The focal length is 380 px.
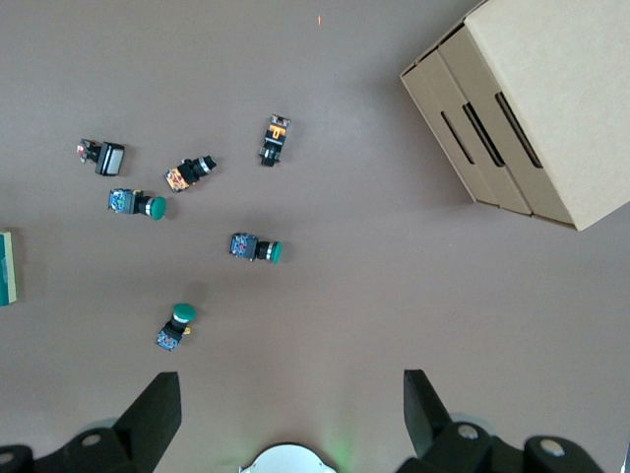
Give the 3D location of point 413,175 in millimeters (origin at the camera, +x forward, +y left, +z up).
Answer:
(623, -158, 102)

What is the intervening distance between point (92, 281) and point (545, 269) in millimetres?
785

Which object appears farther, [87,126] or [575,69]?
[87,126]

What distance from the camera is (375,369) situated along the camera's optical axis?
695mm

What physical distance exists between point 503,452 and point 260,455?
726mm

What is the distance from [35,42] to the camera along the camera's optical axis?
0.562m

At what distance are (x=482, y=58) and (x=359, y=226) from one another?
329mm

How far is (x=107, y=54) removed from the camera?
0.569 metres

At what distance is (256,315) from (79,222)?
330 mm

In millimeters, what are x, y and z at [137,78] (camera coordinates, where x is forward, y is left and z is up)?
(577, 275, 244)

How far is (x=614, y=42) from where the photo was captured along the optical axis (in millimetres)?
353

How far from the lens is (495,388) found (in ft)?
2.336

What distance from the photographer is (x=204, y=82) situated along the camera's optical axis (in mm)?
582

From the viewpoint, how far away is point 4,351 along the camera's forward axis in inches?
26.12

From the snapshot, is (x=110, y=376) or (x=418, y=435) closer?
(x=418, y=435)

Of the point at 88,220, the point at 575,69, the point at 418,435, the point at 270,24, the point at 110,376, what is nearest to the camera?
the point at 418,435

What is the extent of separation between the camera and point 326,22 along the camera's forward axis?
0.570m
